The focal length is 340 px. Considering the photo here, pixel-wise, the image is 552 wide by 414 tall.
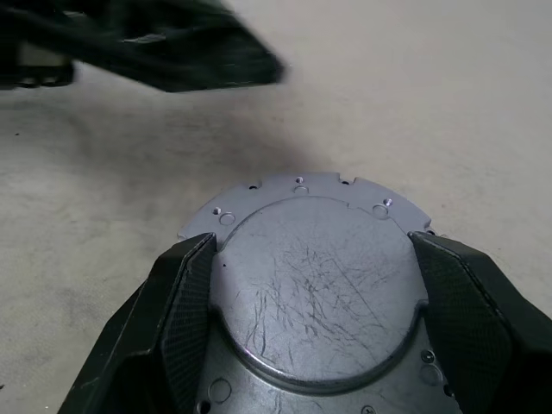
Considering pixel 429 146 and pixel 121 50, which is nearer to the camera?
pixel 121 50

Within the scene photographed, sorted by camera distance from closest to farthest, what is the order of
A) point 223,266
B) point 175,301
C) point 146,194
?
point 175,301 → point 223,266 → point 146,194

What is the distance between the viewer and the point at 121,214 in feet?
0.424

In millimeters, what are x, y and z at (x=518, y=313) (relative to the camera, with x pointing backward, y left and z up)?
(-61, -44, -19)

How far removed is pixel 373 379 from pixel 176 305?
48 millimetres

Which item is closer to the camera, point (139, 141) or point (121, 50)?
point (121, 50)

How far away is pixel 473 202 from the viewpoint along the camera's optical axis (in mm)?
146

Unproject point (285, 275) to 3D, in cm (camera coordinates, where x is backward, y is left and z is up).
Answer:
(-9.4, -0.4, -1.8)

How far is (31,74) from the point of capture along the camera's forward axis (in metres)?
0.123

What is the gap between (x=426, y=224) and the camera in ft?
0.355

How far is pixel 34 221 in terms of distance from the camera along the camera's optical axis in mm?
124

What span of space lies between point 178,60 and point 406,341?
0.091 meters

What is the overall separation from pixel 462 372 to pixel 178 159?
127 mm

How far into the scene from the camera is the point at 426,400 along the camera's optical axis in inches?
2.97

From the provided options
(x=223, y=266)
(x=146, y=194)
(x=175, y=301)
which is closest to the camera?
(x=175, y=301)

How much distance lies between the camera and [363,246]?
100 mm

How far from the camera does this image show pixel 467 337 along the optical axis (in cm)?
6.9

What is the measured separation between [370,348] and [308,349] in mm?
15

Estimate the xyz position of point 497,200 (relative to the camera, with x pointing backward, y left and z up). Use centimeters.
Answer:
(-14.8, -9.8, 0.4)

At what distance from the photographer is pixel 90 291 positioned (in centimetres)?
11.0

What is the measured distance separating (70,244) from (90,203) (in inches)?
0.74

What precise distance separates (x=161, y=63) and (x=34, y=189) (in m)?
0.085

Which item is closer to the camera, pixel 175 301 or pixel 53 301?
pixel 175 301
